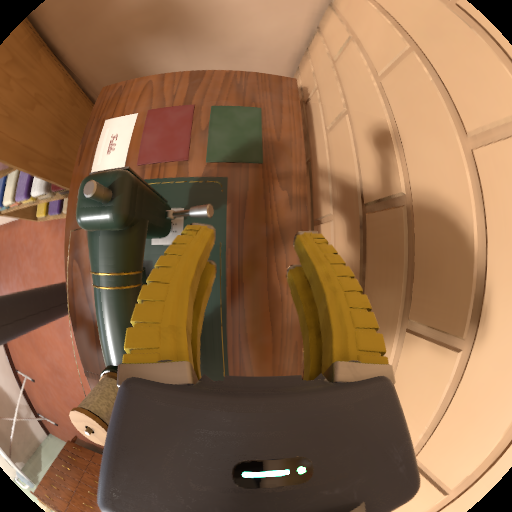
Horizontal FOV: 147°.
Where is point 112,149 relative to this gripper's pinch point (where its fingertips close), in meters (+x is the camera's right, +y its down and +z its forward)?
(-0.252, -0.189, 0.107)

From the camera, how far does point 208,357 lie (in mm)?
291

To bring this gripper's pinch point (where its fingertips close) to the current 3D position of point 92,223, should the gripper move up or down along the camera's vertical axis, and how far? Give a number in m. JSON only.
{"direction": "up", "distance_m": 0.022}

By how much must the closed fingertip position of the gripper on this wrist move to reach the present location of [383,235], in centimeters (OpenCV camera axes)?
(15.5, -2.5, 5.8)

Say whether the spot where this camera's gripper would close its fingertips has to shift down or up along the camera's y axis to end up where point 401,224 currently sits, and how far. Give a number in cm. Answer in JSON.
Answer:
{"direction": "up", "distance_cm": 3.5}

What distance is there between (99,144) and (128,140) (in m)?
0.068

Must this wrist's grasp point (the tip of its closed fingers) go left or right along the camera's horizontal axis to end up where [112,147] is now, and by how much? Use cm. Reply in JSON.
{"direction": "left", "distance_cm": 25.3}

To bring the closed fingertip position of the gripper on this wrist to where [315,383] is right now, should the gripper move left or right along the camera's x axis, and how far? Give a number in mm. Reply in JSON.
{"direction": "right", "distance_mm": 20}

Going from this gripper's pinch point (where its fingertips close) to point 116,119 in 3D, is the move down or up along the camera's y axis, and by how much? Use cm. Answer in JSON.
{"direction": "up", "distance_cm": 26.0}

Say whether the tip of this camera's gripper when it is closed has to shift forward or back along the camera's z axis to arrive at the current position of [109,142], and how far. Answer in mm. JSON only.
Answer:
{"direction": "forward", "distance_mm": 105}

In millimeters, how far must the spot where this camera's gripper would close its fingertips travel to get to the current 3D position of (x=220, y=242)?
153

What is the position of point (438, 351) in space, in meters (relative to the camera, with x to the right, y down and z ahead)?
(0.167, 0.087, 0.113)

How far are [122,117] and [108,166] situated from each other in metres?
0.107

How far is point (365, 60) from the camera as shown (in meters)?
0.162

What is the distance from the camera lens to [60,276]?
0.872 m

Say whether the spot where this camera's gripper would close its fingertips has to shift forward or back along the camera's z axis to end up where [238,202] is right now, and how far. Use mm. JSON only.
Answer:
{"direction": "forward", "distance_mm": 146}

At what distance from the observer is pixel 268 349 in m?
0.306

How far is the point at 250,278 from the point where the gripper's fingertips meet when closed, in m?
0.155

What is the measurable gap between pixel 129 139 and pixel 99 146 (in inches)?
2.67

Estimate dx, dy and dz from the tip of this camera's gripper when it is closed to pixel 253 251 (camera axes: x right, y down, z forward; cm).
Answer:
(-0.2, -0.7, 15.1)
